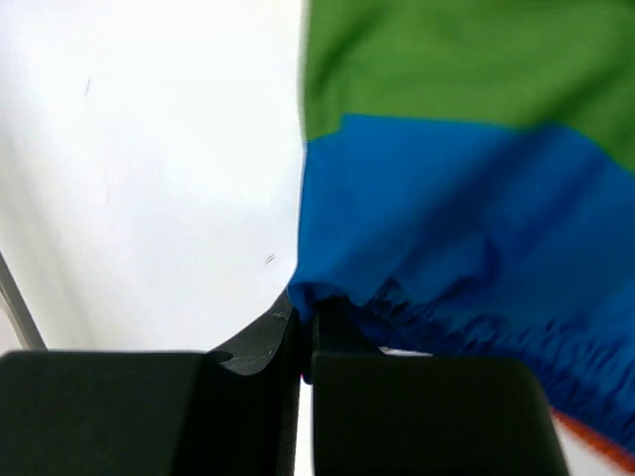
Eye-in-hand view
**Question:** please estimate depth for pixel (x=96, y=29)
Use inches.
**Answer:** It's roughly 8.3 in from the lens.

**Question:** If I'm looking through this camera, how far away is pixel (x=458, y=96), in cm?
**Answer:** 16.2 cm from the camera.

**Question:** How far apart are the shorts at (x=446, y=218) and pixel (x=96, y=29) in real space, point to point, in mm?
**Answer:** About 212 mm, straight-line.

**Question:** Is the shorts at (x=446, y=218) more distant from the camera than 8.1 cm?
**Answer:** yes

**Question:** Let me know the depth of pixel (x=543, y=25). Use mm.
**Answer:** That's 148 mm.

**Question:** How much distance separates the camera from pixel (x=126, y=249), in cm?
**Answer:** Around 23.9 cm.

